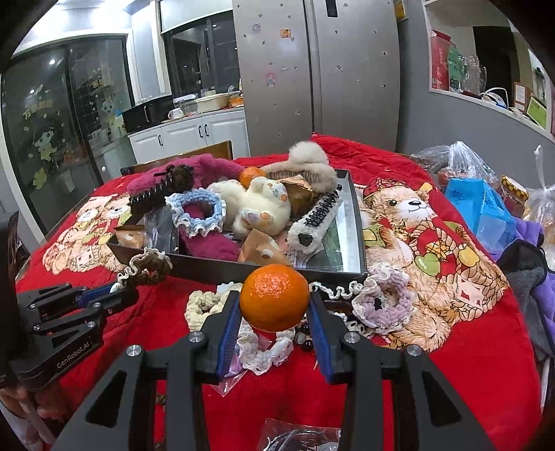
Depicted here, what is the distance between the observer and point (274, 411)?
11.5 centimetres

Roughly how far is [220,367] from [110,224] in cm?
41.2

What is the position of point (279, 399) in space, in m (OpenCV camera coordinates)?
(0.005, 0.116, 0.122)

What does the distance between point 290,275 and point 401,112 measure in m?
1.36

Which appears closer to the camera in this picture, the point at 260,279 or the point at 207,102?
the point at 260,279

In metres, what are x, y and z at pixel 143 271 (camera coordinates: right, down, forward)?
(-0.123, 0.030, 0.174)

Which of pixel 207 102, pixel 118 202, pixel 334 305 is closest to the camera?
pixel 334 305

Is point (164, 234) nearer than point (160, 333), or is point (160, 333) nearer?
point (160, 333)

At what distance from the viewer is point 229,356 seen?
7.6 cm

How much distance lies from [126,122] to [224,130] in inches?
43.41

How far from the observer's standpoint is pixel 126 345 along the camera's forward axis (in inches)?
6.14

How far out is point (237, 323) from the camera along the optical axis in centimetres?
10.0

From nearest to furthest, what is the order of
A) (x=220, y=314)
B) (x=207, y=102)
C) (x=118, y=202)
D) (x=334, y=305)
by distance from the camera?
(x=220, y=314) → (x=334, y=305) → (x=118, y=202) → (x=207, y=102)

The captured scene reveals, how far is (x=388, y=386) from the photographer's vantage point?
0.12 metres

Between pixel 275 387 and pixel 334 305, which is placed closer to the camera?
pixel 275 387

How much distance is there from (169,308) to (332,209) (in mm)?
215

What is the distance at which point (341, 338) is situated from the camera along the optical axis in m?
0.07

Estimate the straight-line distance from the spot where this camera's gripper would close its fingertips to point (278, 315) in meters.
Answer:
0.03

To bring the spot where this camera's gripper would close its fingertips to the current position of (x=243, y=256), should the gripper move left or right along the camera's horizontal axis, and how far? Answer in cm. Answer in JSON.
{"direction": "left", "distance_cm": 2.9}

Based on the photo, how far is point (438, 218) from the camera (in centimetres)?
22.3

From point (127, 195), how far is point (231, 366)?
473mm

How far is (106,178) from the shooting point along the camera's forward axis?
1536 mm

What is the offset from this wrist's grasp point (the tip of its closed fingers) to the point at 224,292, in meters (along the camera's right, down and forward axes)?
(-0.047, 0.013, 0.063)

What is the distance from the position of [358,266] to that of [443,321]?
4.31 inches

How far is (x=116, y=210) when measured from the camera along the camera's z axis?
1.232ft

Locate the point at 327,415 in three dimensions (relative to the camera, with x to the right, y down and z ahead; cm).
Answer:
(3.9, 12.4, 10.8)

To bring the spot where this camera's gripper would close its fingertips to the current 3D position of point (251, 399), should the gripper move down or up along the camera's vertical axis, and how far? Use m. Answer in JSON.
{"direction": "down", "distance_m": 0.081}
